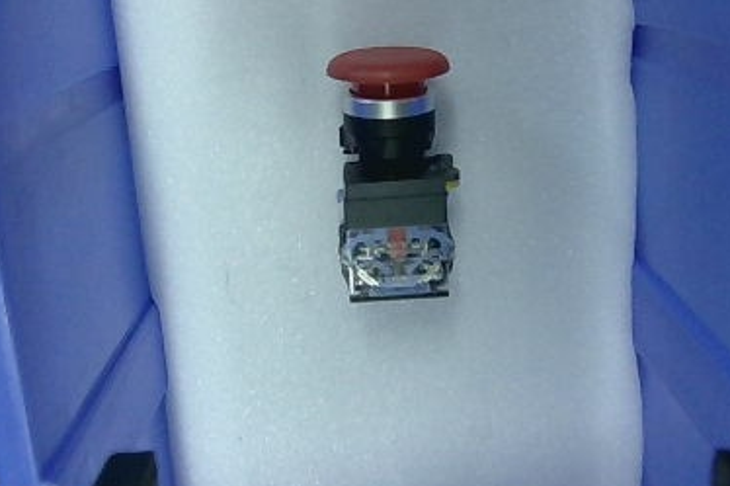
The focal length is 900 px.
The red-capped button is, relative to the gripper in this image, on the left.
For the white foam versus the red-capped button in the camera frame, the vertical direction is down.
